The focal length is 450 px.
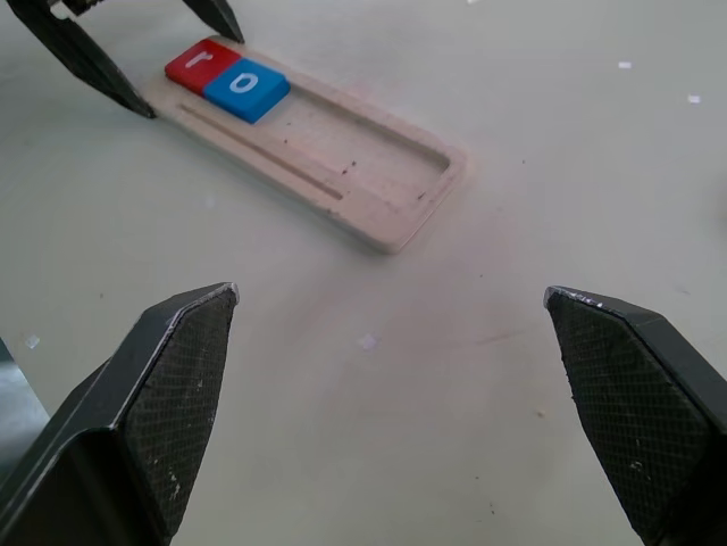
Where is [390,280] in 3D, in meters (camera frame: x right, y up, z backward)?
(0.013, -0.003, -0.175)

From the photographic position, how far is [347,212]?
0.629ft

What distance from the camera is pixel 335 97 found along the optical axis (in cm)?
22.9

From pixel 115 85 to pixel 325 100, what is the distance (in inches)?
4.27

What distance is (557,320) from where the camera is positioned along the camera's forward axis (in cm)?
10.0

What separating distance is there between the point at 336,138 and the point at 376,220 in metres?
0.05

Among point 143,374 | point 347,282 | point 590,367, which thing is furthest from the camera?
point 347,282

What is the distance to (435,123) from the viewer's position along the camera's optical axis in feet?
0.70

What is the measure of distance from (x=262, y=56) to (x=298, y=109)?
0.05 m

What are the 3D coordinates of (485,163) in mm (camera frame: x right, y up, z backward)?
(56, 48, -198)

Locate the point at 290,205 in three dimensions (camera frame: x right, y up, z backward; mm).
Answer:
(-30, 30, -200)

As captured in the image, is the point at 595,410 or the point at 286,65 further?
the point at 286,65

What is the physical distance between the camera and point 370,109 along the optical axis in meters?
0.22

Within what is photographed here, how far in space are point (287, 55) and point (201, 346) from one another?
0.22 m

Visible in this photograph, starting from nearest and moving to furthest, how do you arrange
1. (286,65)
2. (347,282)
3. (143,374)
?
(143,374) < (347,282) < (286,65)

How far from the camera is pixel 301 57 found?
25.0cm

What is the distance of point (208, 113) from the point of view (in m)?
0.23

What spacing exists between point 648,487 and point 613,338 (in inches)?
0.91

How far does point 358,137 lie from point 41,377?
172mm

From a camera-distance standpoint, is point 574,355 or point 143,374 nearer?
point 143,374

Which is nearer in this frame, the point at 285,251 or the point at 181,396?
the point at 181,396

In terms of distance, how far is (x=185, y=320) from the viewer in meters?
0.07

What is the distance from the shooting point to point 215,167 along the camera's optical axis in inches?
8.61
